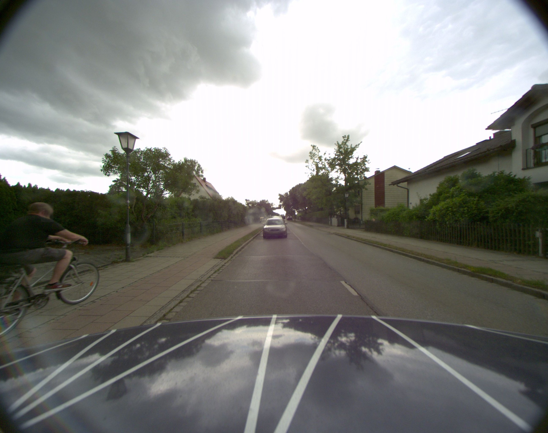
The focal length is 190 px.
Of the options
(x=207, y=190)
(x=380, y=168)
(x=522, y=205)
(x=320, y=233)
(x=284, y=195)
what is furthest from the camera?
(x=284, y=195)

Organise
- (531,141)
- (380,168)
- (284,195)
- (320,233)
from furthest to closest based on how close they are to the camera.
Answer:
(284,195), (380,168), (320,233), (531,141)

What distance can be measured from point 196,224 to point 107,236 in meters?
5.07

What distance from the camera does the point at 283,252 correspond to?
350 inches

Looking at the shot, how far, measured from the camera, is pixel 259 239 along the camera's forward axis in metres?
14.1

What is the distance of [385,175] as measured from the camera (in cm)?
2854

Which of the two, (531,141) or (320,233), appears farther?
(320,233)

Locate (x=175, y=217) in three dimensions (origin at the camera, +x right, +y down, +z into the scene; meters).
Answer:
(-6.46, -0.10, 12.43)

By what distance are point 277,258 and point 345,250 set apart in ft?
11.8

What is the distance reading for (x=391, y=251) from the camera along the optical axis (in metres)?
8.13

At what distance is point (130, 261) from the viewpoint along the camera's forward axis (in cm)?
663

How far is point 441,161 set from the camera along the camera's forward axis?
17.8 meters

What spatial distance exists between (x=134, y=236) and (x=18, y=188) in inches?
198

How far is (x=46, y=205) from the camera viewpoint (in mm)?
9296

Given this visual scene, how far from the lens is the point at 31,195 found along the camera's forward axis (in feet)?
30.1

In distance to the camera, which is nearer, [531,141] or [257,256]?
[257,256]

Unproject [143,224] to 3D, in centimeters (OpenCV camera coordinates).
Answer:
(-657, 28, 961)

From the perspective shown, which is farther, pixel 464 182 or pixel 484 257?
pixel 464 182

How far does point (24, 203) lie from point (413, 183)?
85.3 feet

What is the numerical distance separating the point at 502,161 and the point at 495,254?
7.26 meters

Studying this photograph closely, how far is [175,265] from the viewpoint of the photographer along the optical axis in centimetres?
654

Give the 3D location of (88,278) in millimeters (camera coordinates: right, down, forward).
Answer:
(-3359, 1077, 3463)

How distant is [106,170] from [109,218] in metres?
2.15
